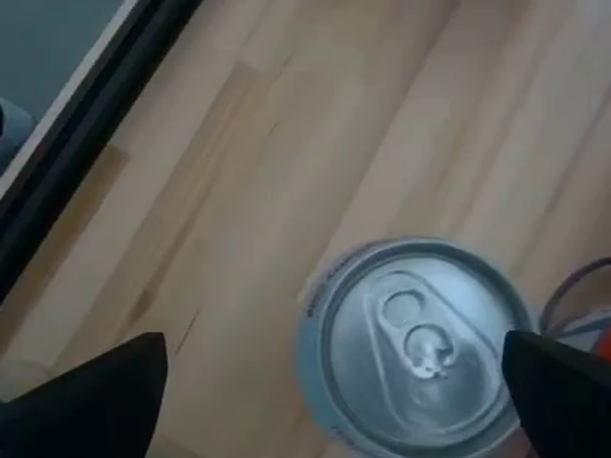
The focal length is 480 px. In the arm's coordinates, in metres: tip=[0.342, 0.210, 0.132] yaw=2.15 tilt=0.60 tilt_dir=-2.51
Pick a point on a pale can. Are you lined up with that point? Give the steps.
Pale can: pixel (415, 353)
Where the gripper would land if lowered vertically: (328, 358)
Error right in the picture: about 0.021 m
Error up in the picture: about 0.002 m
Picture right, in the arm's axes = (cos(yaw), sin(yaw)) = (cos(2.15), sin(2.15)) = (-0.547, 0.837)
Picture up, in the arm's axes = (-sin(yaw), cos(yaw)) = (-0.837, -0.547)
Move = error right * picture right + error up * picture up = 0.021 * (-0.547, 0.837) + 0.002 * (-0.837, -0.547) = (-0.013, 0.016) m
New position = tip + move = (0.342, 0.210) + (-0.013, 0.016) = (0.329, 0.226) m
Distance to move = sqrt((-0.013)^2 + 0.016^2) = 0.021 m
Lined up (within 0.02 m)? 0.021 >= 0.02, so no
